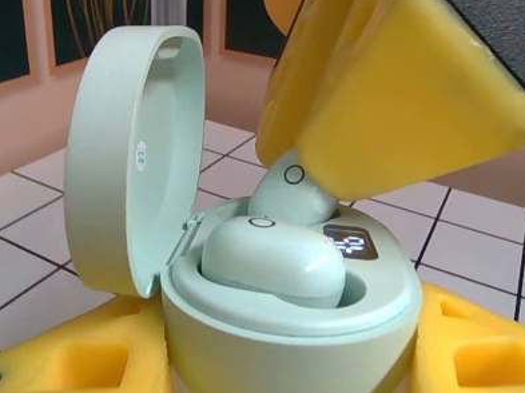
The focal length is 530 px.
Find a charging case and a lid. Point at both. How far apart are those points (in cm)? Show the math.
Charging case: at (278, 365), depth ≈ 6.3 cm
Lid: at (130, 154), depth ≈ 6.1 cm
Offset across the image ≈ 3.1 cm
Depth offset = 6.3 − 6.1 = 0.2 cm
Distance = √(offset across the image² + depth offset²) = √(3.1² + 0.2²) = 3.1 cm
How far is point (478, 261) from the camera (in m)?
0.564
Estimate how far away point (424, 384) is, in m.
0.061
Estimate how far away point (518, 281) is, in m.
0.538
